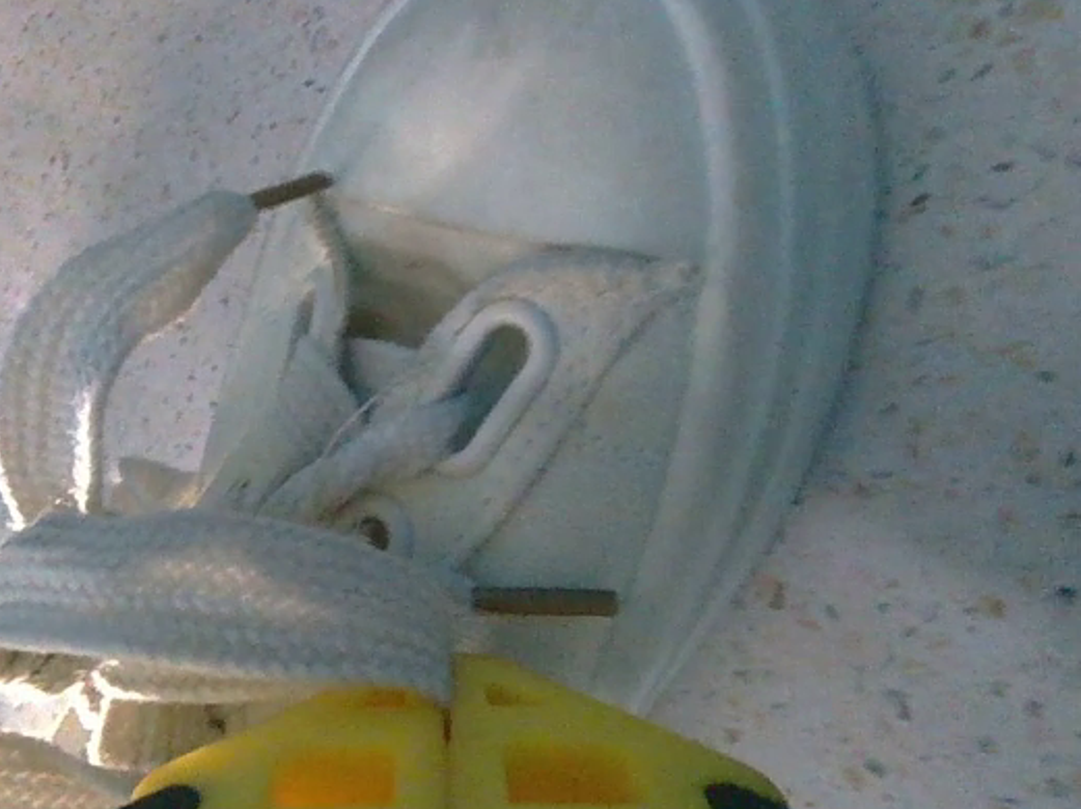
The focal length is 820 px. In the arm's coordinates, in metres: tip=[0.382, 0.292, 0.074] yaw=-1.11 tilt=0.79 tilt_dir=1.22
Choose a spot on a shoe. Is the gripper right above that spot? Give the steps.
Shoe: at (550, 316)
Spot straight below the gripper: (511, 671)
Error right in the image ≈ 0.010 m
Error up in the image ≈ 0.044 m
Image right, in the arm's axes = (cos(yaw), sin(yaw)) = (cos(-1.11), sin(-1.11)) = (0.445, -0.896)
Image up, in the arm's axes = (-sin(yaw), cos(yaw)) = (0.896, 0.445)
Move = error right × image right + error up × image up = 0.010 × (0.445, -0.896) + 0.044 × (0.896, 0.445) = (0.044, 0.011) m
Goal = tip + move = (0.382, 0.292) + (0.044, 0.011) = (0.426, 0.303) m
Distance to move = √(0.044² + 0.011²) = 0.045 m
Lined up (within 0.02 m)? 0.045 ≥ 0.02, so no
